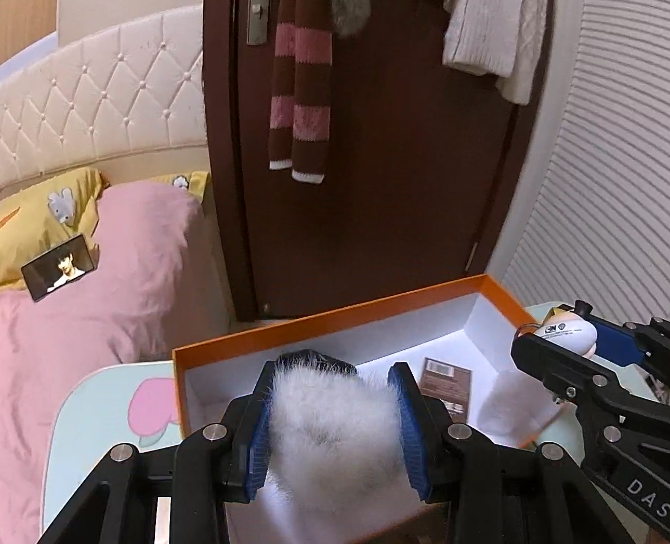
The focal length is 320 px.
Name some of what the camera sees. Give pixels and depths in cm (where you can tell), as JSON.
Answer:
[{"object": "fluffy white pom-pom", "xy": [330, 425], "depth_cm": 9.3}, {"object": "pink bed", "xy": [50, 331]}, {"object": "slatted white wall", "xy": [647, 176]}, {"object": "brown door", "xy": [387, 201], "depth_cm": 77.4}, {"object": "orange box", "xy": [326, 319], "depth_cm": 19.5}, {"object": "brown card", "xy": [447, 383], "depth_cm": 20.9}]

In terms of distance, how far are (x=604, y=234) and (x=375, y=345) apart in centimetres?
63.5

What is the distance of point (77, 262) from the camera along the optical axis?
0.434 meters

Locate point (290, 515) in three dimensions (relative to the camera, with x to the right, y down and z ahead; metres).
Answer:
(-0.026, 0.138, 0.143)

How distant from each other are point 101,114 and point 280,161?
477mm

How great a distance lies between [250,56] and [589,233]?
828 mm

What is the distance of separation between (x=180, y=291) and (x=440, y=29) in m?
0.737

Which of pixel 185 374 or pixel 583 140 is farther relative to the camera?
pixel 583 140

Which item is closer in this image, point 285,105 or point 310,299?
point 285,105

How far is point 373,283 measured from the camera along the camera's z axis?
93.9 centimetres

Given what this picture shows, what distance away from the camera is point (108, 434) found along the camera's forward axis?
0.551 feet

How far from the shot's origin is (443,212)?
804 millimetres

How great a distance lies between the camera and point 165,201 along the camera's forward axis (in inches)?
23.15

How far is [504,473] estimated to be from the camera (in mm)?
59

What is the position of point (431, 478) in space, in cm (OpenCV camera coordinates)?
(2.2, 4.7, 6.0)

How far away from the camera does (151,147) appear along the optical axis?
624 mm

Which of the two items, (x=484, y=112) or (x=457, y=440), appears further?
(x=484, y=112)

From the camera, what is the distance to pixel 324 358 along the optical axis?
7.77 inches
